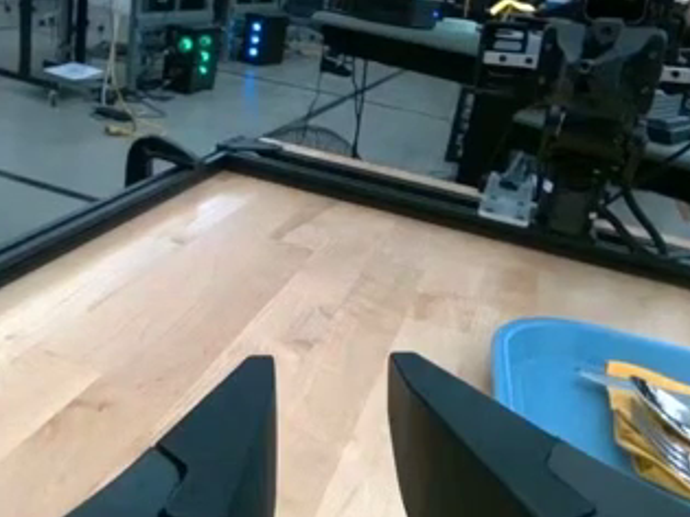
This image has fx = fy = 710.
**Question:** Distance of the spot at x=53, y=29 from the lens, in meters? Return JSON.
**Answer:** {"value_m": 4.538}

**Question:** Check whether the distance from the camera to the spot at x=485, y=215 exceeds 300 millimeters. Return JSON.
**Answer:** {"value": true}

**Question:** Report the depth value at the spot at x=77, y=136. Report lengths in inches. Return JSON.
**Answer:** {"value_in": 137.0}

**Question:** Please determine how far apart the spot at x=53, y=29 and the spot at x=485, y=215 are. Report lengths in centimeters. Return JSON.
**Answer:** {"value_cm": 457.4}

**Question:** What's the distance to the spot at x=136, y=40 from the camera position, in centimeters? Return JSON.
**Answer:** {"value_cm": 429.9}

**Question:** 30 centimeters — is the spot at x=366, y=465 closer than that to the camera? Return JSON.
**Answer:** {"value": false}

